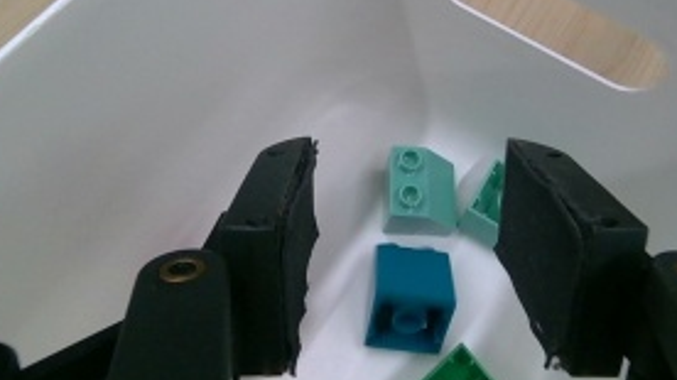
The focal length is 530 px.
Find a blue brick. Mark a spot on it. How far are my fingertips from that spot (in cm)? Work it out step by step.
Where the fingertips would meet: pixel (410, 192), depth ≈ 11.4 cm
Blue brick: pixel (413, 292), depth ≈ 20.8 cm
Forward = object depth - fingertip depth = 20.8 - 11.4 = 9.4 cm
Right of the fingertips ≈ 0.9 cm
Down from the fingertips ≈ 4.6 cm
Straight-line distance = √(forward² + right² + down²) = √(9.4² + 0.9² + 4.6²) = 10.5 cm
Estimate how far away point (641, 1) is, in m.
0.158
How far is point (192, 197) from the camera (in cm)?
21.2
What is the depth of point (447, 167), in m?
0.238
